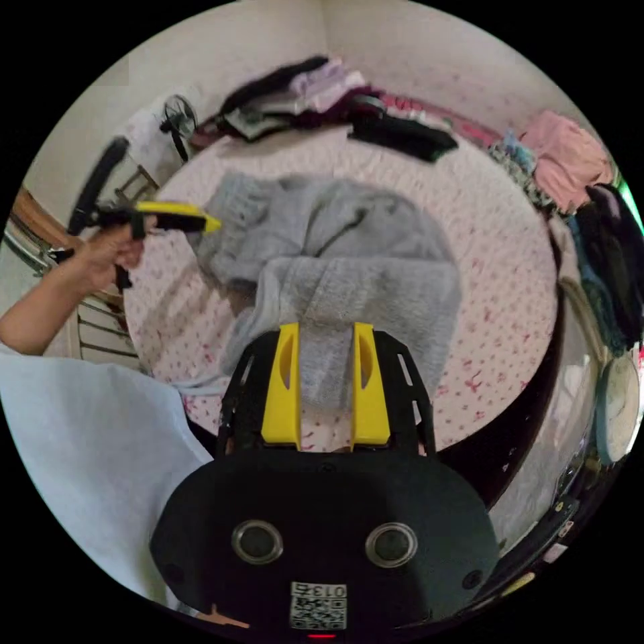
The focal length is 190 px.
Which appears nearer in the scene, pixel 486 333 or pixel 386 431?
pixel 386 431

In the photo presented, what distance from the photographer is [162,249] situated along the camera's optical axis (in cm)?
33.4

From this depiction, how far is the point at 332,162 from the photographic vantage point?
1.201 ft

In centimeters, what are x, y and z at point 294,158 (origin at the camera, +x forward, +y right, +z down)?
(38.9, -7.7, -45.7)

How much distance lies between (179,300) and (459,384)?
48.5cm

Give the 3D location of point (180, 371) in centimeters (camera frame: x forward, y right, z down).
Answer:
(25.6, -23.9, 7.7)

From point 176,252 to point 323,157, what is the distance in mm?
433

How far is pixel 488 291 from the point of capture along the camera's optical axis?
24.1cm

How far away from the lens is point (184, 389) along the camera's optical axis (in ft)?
0.81

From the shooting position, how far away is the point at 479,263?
0.26 meters

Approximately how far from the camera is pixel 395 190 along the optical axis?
1.051 ft

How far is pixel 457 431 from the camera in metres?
0.19

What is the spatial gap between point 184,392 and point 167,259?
0.30 metres

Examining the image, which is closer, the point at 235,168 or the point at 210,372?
the point at 210,372

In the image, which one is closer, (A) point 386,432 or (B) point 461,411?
(A) point 386,432

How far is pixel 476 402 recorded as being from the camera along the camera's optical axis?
0.20 meters

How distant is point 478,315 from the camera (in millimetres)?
233

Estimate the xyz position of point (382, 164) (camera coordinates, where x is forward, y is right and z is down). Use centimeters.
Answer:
(35.3, 14.8, -40.7)

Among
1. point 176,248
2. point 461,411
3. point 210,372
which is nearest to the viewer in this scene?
point 461,411

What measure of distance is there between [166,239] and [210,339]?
12.97 inches

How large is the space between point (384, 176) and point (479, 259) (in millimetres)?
278

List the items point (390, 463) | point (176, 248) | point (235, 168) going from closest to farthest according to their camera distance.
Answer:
1. point (390, 463)
2. point (176, 248)
3. point (235, 168)

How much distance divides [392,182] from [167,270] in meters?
0.53
